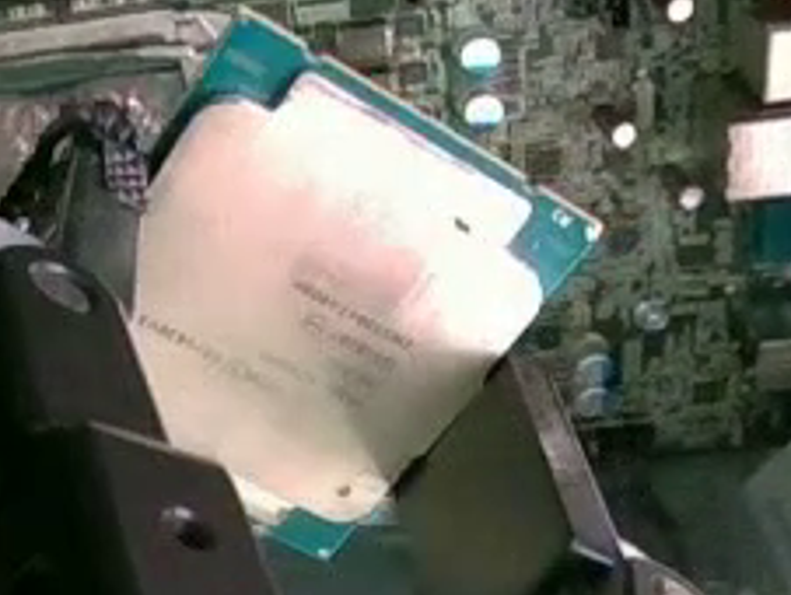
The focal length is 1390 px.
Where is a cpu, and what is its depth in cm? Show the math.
Location: (327, 295)
Edge pixels: (149, 192), (473, 394)
Apparent span = √((473 − 149)² + (394 − 192)²) = 382 px
Actual span ≈ 4.1 cm
Depth = focal length × actual span / apparent span = 1390 × 4.1 / 382 = 14.9 cm
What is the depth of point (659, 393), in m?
0.337
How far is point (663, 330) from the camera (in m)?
0.328
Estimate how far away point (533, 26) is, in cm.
29.1
